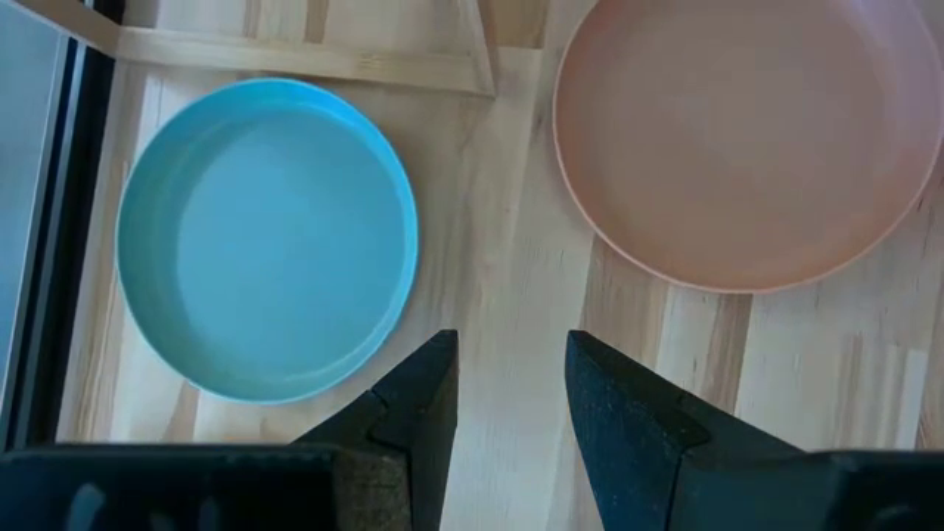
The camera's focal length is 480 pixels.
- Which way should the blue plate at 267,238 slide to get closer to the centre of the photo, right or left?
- Right
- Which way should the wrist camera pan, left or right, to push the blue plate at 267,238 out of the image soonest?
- Right
